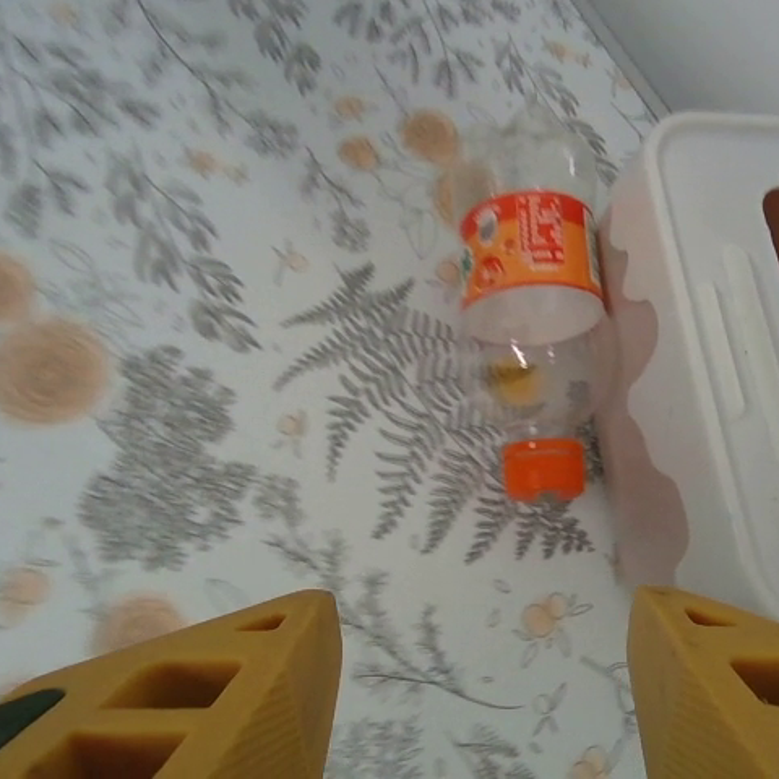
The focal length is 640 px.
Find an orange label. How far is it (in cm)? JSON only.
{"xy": [523, 236], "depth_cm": 24.0}
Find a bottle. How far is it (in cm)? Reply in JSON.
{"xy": [534, 328], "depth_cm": 24.5}
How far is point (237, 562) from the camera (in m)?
0.234
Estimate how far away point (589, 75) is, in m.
0.356
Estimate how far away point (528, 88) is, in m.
0.342
